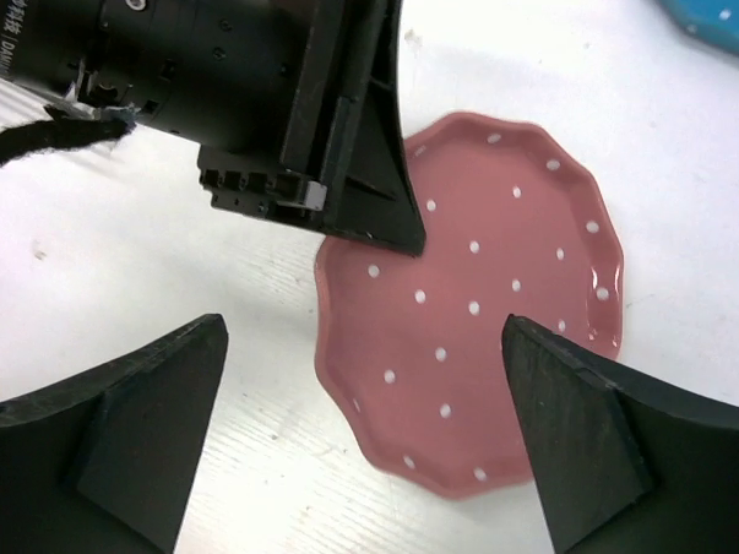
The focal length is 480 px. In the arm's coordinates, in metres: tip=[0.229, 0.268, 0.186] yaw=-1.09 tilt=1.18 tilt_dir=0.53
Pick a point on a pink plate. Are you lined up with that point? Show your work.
Pink plate: at (500, 298)
Going straight down, the gripper lands at: (387, 360)
Offset right in the image: about 0.059 m
Offset up in the image: about 0.033 m
Image right, in the arm's axes = (cos(yaw), sin(yaw)) = (cos(-1.09), sin(-1.09)) = (0.462, -0.887)
Image up, in the arm's axes = (-sin(yaw), cos(yaw)) = (0.887, 0.462)
Move = offset right * image right + offset up * image up = 0.059 * (0.462, -0.887) + 0.033 * (0.887, 0.462) = (0.057, -0.037) m
Target = tip + move = (0.229, 0.268) + (0.057, -0.037) = (0.286, 0.231) m
Length of the move = sqrt(0.057^2 + (-0.037)^2) = 0.068 m
Lined up (within 0.02 m)? 0.068 >= 0.02, so no
